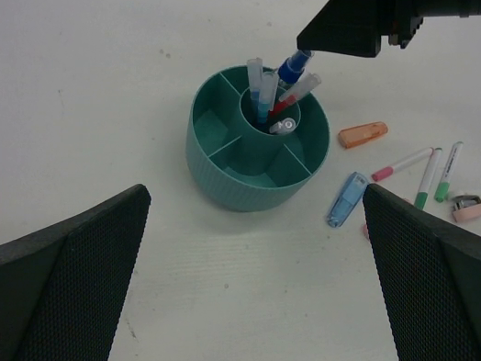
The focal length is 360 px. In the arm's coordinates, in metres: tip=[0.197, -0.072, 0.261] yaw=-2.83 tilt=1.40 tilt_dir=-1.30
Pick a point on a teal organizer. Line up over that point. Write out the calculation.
Teal organizer: at (251, 170)
Going straight down, the gripper lands at: (194, 302)
Offset right in the image ≈ 0.046 m
Offset up in the image ≈ 0.136 m
Image right, in the arm's axes = (cos(yaw), sin(yaw)) = (cos(-2.83), sin(-2.83)) = (-0.952, -0.307)
Image up, in the arm's axes = (-sin(yaw), cos(yaw)) = (0.307, -0.952)
Move = offset right * image right + offset up * image up = 0.046 * (-0.952, -0.307) + 0.136 * (0.307, -0.952) = (-0.002, -0.144) m
New position = tip + move = (0.197, -0.072) + (-0.002, -0.144) = (0.195, -0.216) m
Length of the move = sqrt((-0.002)^2 + (-0.144)^2) = 0.144 m
Lined up already (within 0.02 m)? 0.144 >= 0.02, so no
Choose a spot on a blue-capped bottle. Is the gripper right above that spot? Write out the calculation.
Blue-capped bottle: at (289, 72)
Going straight down, the gripper lands at: (194, 302)
Offset right in the image ≈ 0.057 m
Offset up in the image ≈ 0.190 m
Image right, in the arm's axes = (cos(yaw), sin(yaw)) = (cos(-2.83), sin(-2.83)) = (-0.952, -0.307)
Image up, in the arm's axes = (-sin(yaw), cos(yaw)) = (0.307, -0.952)
Move = offset right * image right + offset up * image up = 0.057 * (-0.952, -0.307) + 0.190 * (0.307, -0.952) = (0.004, -0.198) m
New position = tip + move = (0.197, -0.072) + (0.004, -0.198) = (0.201, -0.270) m
Length of the move = sqrt(0.004^2 + (-0.198)^2) = 0.198 m
Lined up (within 0.02 m)? 0.198 >= 0.02, so no
